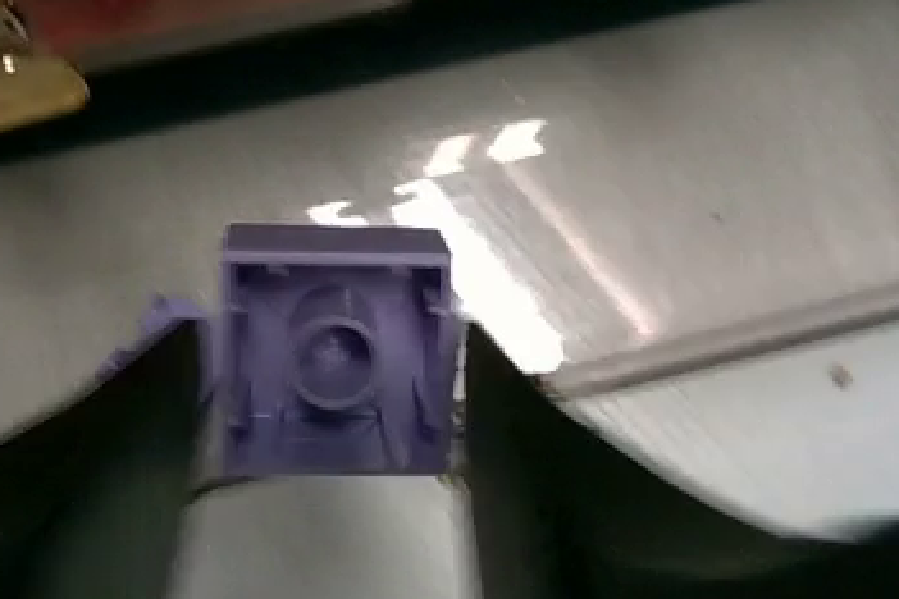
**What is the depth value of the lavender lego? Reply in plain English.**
The image puts the lavender lego at a depth of 136 millimetres.

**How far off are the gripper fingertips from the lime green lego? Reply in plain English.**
There isn't a lime green lego in this view.

